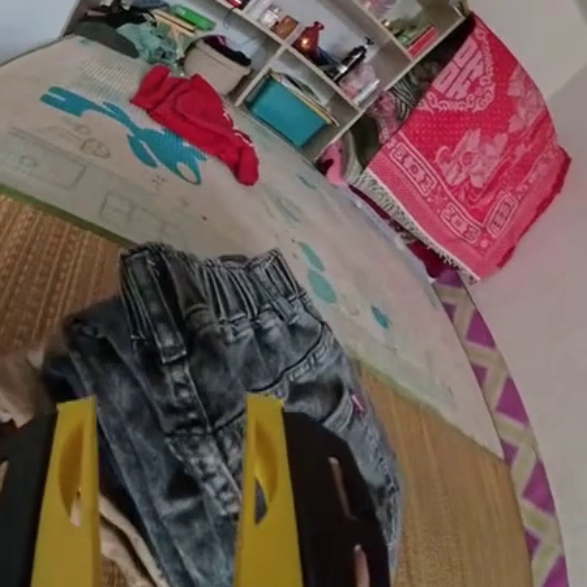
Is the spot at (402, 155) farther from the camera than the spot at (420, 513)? yes
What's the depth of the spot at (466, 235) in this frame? about 1.88 m
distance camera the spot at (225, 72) about 1.57 m
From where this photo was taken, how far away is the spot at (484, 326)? about 1.88 m
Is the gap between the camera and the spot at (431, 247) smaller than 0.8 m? no
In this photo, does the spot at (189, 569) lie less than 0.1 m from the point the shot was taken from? no
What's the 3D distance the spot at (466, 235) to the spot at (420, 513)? about 1.55 m
